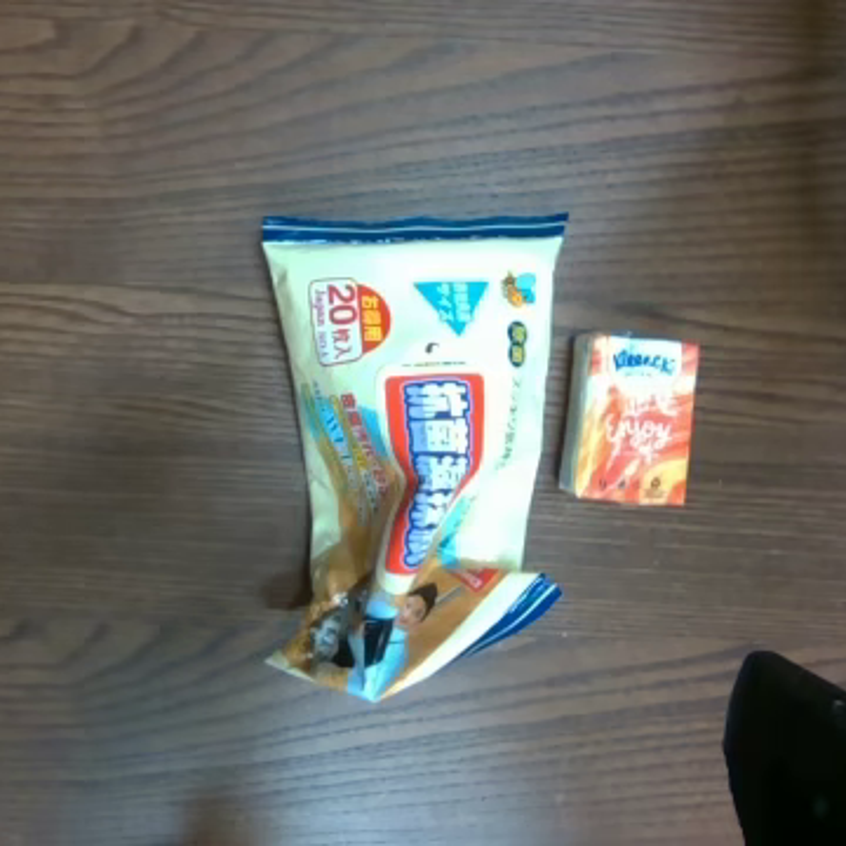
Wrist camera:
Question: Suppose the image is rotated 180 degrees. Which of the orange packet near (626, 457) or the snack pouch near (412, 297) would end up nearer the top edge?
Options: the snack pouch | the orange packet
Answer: the orange packet

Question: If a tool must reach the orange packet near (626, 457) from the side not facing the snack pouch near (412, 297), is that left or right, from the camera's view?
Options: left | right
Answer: right

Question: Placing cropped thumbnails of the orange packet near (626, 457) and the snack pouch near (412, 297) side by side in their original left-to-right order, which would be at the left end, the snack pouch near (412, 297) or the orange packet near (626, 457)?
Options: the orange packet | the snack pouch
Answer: the snack pouch

